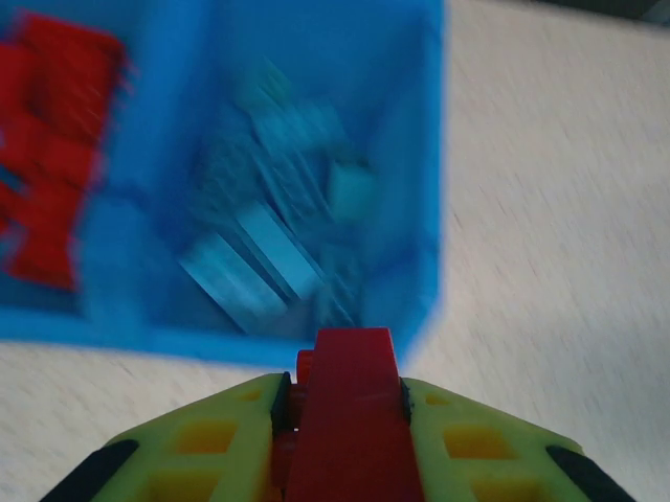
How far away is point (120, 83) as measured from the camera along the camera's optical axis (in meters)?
0.290

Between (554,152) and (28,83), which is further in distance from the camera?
(554,152)

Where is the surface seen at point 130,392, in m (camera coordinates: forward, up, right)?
(0.254, -0.089, -0.129)

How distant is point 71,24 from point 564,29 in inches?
18.83

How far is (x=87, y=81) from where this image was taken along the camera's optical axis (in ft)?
0.916

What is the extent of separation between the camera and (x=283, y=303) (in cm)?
27.2

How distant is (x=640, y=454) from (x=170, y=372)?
1.181ft

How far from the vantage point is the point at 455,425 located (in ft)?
0.224

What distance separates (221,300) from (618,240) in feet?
1.175

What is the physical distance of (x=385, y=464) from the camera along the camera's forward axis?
66mm

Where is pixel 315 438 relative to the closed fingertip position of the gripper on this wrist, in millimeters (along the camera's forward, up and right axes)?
(-22, 1, -5)

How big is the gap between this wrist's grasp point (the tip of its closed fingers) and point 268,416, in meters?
0.027

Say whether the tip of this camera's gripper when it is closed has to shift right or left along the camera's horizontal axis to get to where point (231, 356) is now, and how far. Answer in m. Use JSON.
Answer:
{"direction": "left", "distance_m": 0.058}

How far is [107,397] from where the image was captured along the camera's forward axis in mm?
250

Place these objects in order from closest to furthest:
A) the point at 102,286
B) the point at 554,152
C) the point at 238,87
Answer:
the point at 102,286, the point at 238,87, the point at 554,152

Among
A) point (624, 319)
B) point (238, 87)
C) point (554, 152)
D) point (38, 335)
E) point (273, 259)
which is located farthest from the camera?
point (554, 152)

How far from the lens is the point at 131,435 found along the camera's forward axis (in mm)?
65

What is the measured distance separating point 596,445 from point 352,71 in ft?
1.128

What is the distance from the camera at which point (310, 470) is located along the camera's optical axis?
0.065 metres

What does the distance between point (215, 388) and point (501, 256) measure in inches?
9.74

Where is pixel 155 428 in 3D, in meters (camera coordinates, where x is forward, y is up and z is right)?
(0.066, -0.029, -0.029)

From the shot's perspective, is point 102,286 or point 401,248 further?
point 401,248

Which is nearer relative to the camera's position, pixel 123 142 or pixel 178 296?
pixel 123 142

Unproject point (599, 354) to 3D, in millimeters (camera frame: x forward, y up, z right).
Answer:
(336, -86, 220)

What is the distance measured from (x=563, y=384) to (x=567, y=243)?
12.3cm

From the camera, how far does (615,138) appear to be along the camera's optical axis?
41.4 centimetres

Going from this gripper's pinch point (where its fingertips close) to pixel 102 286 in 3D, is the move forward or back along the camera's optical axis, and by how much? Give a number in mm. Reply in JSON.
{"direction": "forward", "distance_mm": 84}
